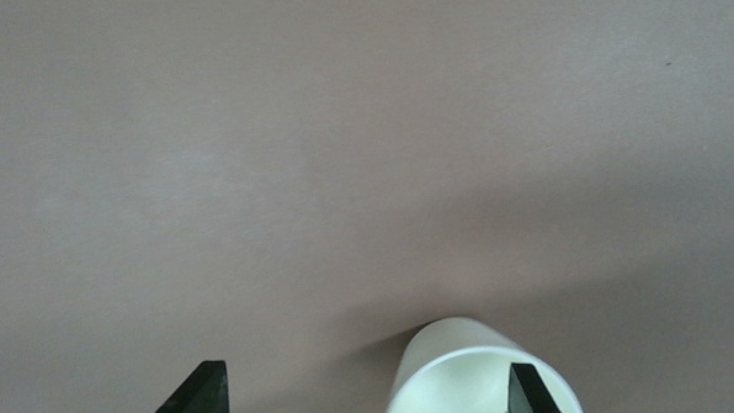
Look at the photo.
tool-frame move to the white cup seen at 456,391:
right by 4 cm, down by 4 cm and forward by 9 cm
